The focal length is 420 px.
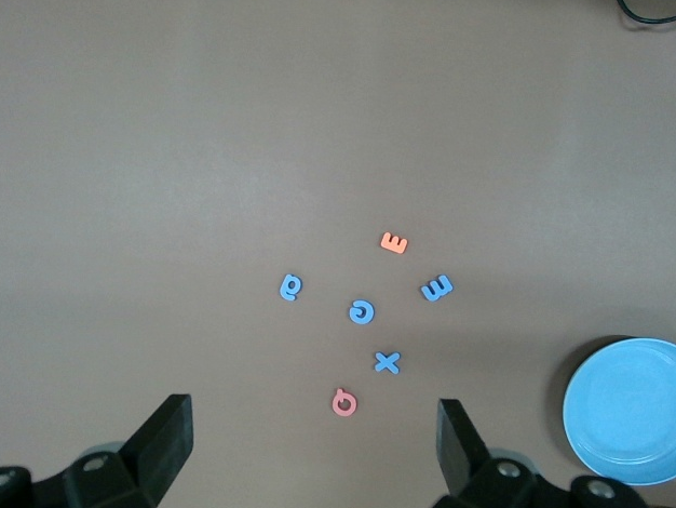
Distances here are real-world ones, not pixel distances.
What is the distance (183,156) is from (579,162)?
0.531m

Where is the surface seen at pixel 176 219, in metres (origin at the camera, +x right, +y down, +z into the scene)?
(-0.222, -0.047, 0.576)

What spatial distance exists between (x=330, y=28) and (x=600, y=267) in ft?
1.575

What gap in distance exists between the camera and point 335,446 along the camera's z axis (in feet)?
1.905

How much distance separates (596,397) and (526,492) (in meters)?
0.571

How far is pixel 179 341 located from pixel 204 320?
0.047 metres

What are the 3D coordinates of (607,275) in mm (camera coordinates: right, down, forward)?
(361, 28, 553)

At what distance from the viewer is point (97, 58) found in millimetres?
570

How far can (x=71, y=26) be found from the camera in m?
0.569

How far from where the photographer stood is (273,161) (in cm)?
56.7

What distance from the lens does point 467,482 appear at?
0.112m

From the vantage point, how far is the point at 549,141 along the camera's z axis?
549 millimetres

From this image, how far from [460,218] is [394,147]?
0.130 metres

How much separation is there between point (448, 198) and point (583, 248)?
0.192 metres

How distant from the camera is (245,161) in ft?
1.865

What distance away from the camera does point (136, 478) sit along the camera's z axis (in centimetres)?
11.3

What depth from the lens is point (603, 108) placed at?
0.544 m

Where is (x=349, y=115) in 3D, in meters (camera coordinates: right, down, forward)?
(0.015, -0.185, 0.560)
